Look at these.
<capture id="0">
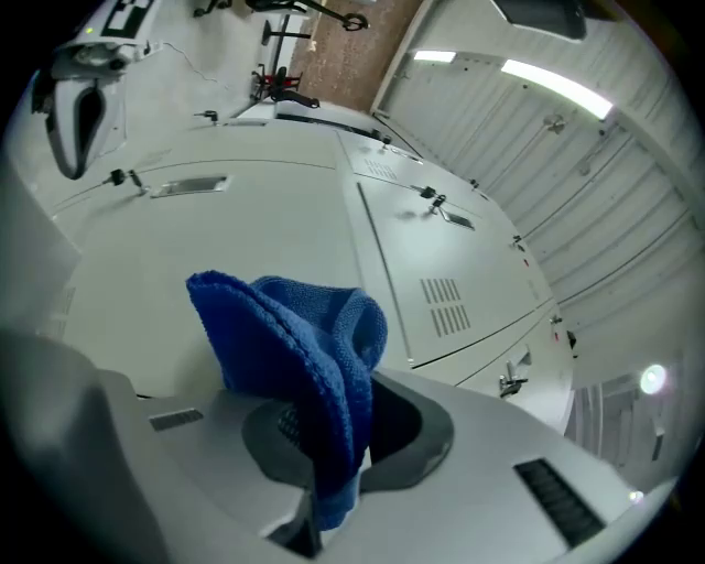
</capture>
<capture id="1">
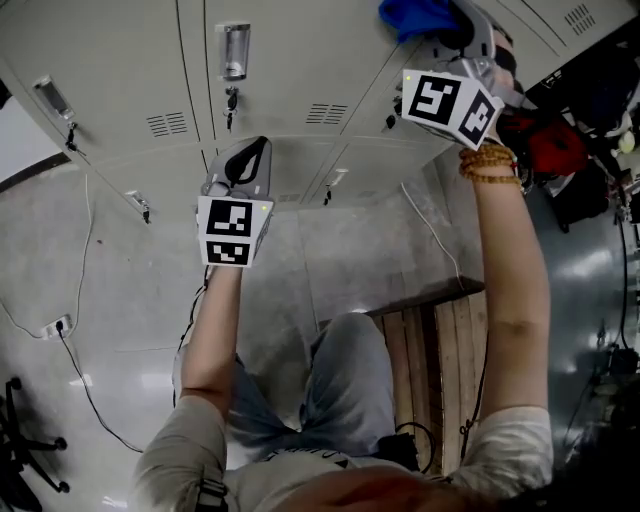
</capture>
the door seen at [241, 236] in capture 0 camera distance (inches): 5.2
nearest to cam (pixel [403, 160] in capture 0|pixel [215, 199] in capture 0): pixel [215, 199] in capture 0
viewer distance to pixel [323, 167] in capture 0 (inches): 9.1
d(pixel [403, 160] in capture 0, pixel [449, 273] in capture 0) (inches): 14.8
